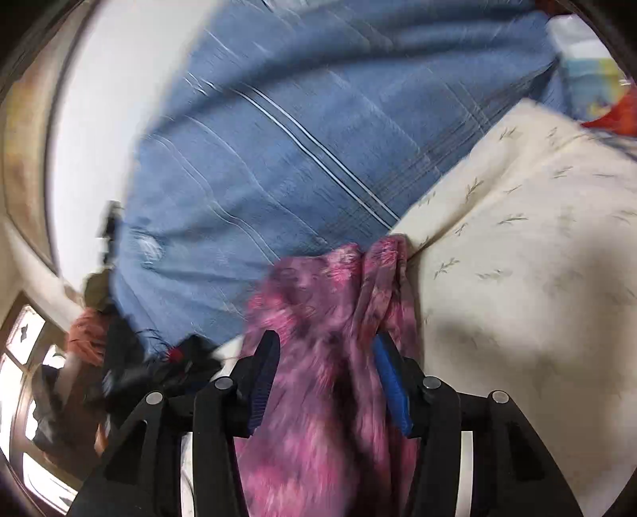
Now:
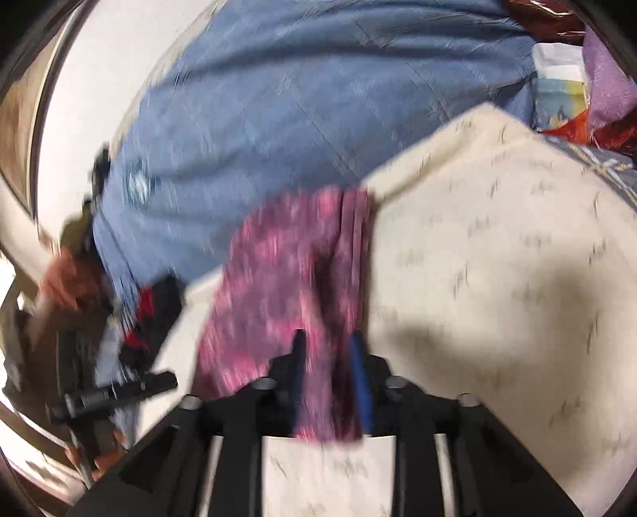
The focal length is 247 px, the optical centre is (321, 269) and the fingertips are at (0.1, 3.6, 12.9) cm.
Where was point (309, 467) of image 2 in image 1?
out of view
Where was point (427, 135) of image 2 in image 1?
[466, 154]
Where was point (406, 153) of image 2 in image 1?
[446, 181]
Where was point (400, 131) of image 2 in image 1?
[432, 152]
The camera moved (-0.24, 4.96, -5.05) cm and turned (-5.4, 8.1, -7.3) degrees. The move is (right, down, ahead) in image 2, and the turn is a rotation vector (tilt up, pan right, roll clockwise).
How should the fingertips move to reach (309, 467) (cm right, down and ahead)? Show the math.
Same point in image 1: out of view, so can't triangulate
Depth ≈ 13.3 cm
Right of the camera ≈ -0.8 cm
Down from the camera ≈ 14.1 cm
Offset = (right, down, depth) − fingertips = (-0.8, 14.1, 13.3) − (0.1, 3.6, 12.9) = (-0.9, 10.5, 0.4) cm
Is that point where the fingertips would close? no
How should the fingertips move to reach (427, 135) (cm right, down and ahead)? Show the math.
Same point in image 1: (466, 154)
Lens distortion: too large to triangulate
Depth ≈ 25.1 cm
Right of the camera ≈ 13.0 cm
Down from the camera ≈ -16.5 cm
Offset = (right, down, depth) − fingertips = (13.0, -16.5, 25.1) − (0.1, 3.6, 12.9) = (12.9, -20.1, 12.2) cm
Is that point where the fingertips would close? no
